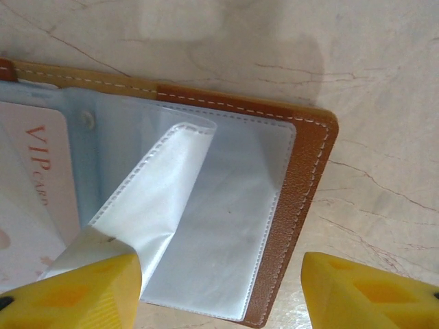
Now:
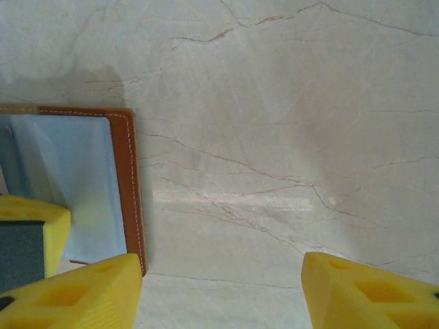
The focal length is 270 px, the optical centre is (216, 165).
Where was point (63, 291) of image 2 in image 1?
on the gripper
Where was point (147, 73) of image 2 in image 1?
[371, 71]
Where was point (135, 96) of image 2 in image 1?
[335, 103]
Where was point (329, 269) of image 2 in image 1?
on the gripper
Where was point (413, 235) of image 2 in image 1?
out of view
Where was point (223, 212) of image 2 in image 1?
[384, 263]
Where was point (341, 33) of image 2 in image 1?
out of view
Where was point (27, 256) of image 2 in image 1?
out of view
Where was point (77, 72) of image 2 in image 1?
[248, 44]
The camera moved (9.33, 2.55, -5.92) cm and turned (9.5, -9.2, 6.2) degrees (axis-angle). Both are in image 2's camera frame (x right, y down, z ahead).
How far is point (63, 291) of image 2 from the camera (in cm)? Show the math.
Match in image 1: it moves with the camera, so can't triangulate
Estimated depth ≈ 7.1 cm
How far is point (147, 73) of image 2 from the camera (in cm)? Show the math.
Match in image 1: (371, 71)
Lens distortion: small
Corrected for the turn = (371, 71) rotated by (-9.5, 9.2, -6.2) degrees = (415, 92)
Shift in x = 415 − 147 = 268 px
Pixels from centre = 415 − 216 = 199 px
Depth = (focal length × move right − pixels from centre × move ahead) / shift = (270 × 9.33 − 199 × (-5.92)) / 268 = (2519.1 − (-1178.08)) / 268 = 3697.18 / 268 = 13.8 cm
